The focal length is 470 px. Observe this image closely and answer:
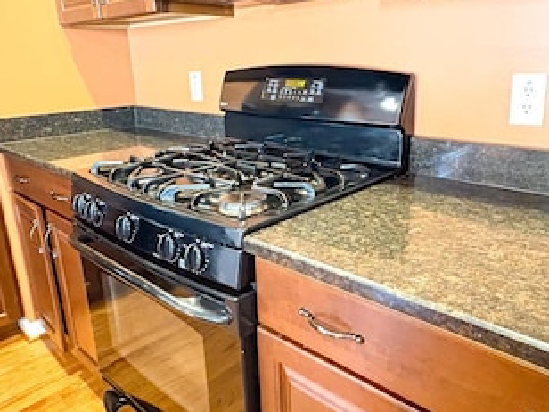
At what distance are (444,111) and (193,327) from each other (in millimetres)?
817

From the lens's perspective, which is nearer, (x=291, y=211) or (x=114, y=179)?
(x=291, y=211)

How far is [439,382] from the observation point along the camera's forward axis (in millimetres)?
689

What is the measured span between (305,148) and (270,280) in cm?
63

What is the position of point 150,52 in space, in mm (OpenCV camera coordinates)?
(-548, -696, 2137)

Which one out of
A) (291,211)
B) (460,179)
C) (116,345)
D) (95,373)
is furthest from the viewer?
(95,373)

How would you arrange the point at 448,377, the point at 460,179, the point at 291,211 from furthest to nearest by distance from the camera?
the point at 460,179 > the point at 291,211 > the point at 448,377

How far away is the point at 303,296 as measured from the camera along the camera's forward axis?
84cm

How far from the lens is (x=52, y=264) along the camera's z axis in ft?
5.99

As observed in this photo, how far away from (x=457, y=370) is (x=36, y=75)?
1995 mm

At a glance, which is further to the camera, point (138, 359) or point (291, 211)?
point (138, 359)

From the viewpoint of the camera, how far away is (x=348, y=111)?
1318mm

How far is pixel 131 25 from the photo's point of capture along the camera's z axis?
2146mm

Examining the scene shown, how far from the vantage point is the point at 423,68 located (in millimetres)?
1213

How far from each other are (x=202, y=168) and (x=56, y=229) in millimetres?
718

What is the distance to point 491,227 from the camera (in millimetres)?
892

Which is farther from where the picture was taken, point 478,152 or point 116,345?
point 116,345

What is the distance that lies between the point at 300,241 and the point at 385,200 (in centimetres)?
31

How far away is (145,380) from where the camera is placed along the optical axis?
135cm

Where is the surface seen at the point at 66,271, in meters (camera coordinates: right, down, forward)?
(-0.73, 0.23, 1.75)

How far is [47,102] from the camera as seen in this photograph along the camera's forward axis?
2.07m

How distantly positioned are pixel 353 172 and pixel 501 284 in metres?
0.61

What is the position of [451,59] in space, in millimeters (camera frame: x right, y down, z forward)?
(453, -372, 1155)
